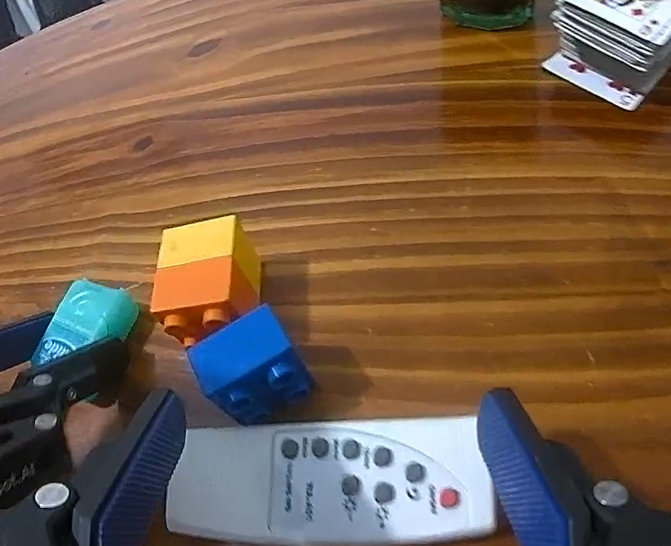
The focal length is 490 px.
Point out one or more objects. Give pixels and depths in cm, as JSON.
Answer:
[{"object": "white remote control", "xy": [333, 490], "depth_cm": 13.4}]

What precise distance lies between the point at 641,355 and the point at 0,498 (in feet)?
0.673

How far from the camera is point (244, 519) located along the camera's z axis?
133 mm

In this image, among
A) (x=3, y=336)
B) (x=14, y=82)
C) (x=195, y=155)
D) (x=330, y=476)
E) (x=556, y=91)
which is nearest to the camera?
(x=330, y=476)

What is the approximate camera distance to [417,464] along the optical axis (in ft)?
0.437

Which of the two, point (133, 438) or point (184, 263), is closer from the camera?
point (133, 438)

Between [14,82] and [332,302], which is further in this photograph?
[14,82]

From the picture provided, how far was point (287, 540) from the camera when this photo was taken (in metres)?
0.128

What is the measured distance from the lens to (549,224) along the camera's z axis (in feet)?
0.616

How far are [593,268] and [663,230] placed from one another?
0.138ft

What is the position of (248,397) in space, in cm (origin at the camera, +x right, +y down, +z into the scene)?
(-2.7, 3.9, 14.8)

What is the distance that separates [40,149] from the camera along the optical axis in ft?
1.046

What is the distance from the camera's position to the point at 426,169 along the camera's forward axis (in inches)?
8.57

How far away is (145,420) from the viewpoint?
0.331 feet

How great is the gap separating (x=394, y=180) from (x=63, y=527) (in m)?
0.189

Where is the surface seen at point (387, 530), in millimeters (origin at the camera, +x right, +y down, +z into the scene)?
(15, 73, 125)

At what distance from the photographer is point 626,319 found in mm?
157

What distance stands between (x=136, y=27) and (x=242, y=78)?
0.686 feet
